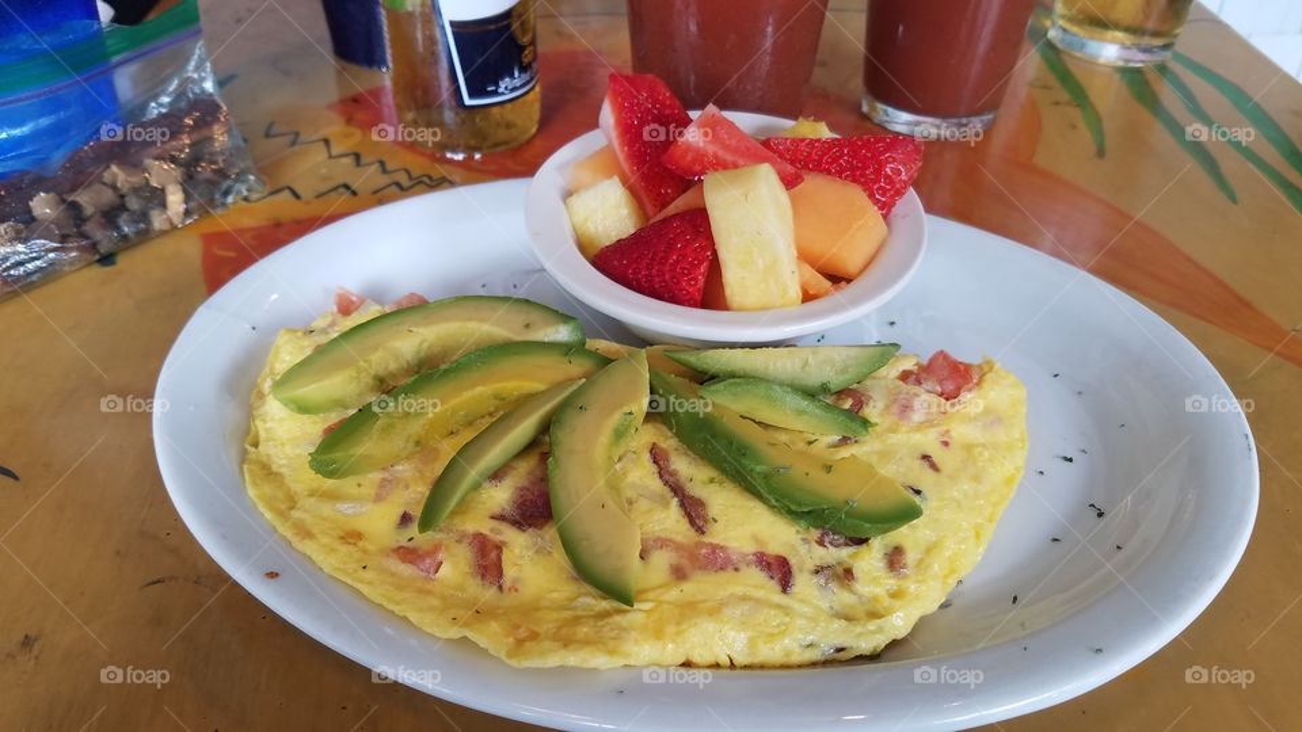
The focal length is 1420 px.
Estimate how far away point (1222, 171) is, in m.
0.591
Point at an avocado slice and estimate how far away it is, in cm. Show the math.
Pixel: (412, 347)
Opposite edges: (271, 388), (575, 320)
Span in pixels = √((575 − 271)² + (388 − 320)²) = 312 px
True span ≈ 8.9 cm
Depth = focal length × true span / span in pixels = 1420 × 8.9 / 312 = 40.5 cm
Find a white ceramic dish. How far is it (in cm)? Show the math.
Pixel: (701, 320)
Opposite edges: (530, 239), (902, 288)
Span in pixels = √((902 − 530)² + (288 − 239)²) = 375 px
True span ≈ 11.2 cm
Depth = focal length × true span / span in pixels = 1420 × 11.2 / 375 = 42.4 cm
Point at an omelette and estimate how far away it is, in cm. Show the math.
Pixel: (678, 517)
Opposite edges: (277, 527), (993, 527)
Span in pixels = 993 − 277 = 716 px
True span ≈ 18.4 cm
Depth = focal length × true span / span in pixels = 1420 × 18.4 / 716 = 36.5 cm
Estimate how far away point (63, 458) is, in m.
0.413
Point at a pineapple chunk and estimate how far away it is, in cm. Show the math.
Pixel: (753, 237)
Opposite edges: (738, 168), (769, 307)
Span in pixels = √((769 − 738)² + (307 − 168)²) = 142 px
True span ≈ 4.1 cm
Depth = focal length × true span / span in pixels = 1420 × 4.1 / 142 = 41.0 cm
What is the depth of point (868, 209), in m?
0.436
